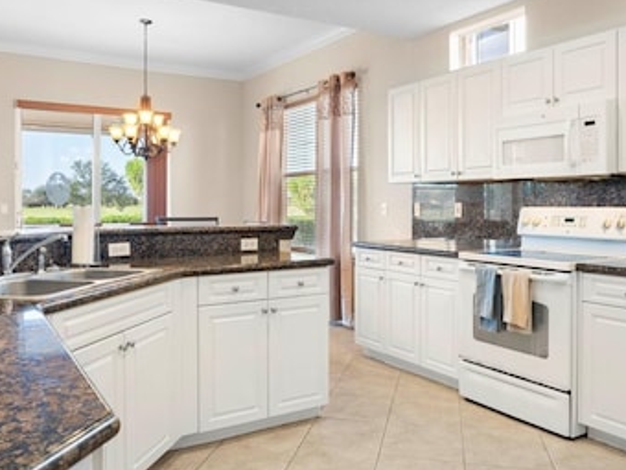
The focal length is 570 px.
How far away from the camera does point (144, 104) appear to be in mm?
5017

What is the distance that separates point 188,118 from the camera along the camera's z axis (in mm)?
6959

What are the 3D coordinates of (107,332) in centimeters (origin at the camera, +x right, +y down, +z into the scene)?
(-78, 37, 221)

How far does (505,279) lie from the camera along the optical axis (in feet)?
10.5

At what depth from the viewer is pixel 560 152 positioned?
130 inches

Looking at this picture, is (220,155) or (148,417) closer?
(148,417)

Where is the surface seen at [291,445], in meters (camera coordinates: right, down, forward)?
(-0.11, 1.05, 2.95)

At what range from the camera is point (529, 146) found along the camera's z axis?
11.5 feet

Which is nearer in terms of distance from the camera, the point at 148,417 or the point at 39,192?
the point at 148,417

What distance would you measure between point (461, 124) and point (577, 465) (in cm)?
224

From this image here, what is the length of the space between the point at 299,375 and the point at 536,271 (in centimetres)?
140

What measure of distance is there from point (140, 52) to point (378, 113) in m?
2.94

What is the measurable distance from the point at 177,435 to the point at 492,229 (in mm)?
2595

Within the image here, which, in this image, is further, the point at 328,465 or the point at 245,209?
the point at 245,209

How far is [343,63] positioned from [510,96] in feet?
7.46

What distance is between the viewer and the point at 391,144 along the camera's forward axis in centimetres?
465

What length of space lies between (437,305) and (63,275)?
2308mm

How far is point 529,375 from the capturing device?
317cm

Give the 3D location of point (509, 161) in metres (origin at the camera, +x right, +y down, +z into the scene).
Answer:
(1.25, -0.47, 3.63)

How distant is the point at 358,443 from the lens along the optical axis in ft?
9.76

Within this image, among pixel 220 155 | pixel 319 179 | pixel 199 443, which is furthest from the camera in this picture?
pixel 220 155

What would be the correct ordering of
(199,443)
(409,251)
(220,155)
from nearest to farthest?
(199,443) → (409,251) → (220,155)

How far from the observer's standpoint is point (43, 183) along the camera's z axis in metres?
6.28
